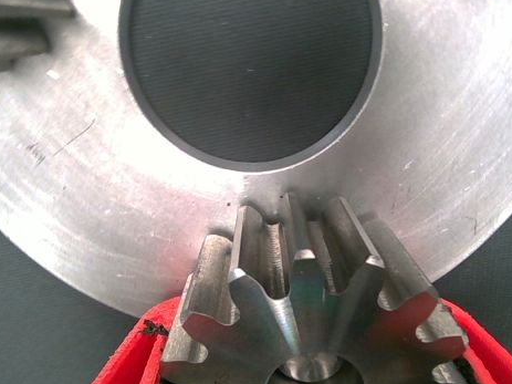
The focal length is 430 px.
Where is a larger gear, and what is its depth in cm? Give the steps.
Location: (310, 354)
Endpoints: (171, 330), (461, 330)
Apparent size = 461 - 171 = 290 px
Real size ≈ 4.8 cm
Distance = focal length · real size / apparent size = 430 · 4.8 / 290 = 7.1 cm
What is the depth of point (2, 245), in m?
0.104
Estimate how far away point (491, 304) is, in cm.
11.5
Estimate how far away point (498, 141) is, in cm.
9.2
